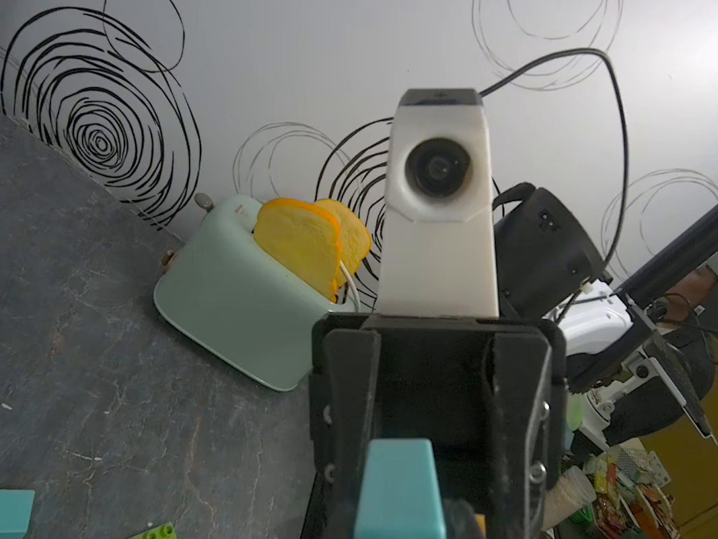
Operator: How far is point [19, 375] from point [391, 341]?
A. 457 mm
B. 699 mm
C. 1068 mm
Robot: A.
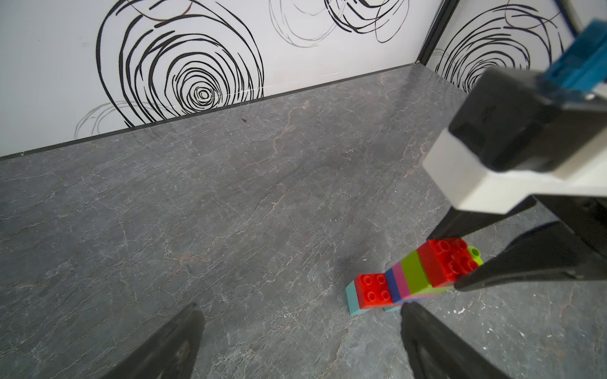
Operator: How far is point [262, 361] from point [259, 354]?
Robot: 8 mm
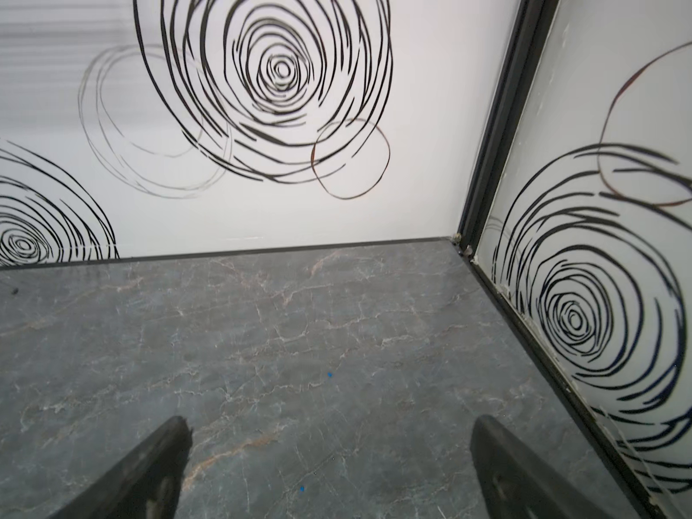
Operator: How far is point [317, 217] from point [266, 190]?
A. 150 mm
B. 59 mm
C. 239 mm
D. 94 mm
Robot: D.
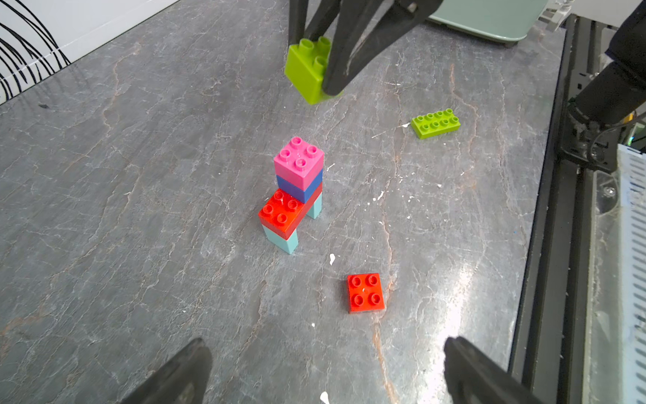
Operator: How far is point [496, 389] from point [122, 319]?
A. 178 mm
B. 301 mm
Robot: B.
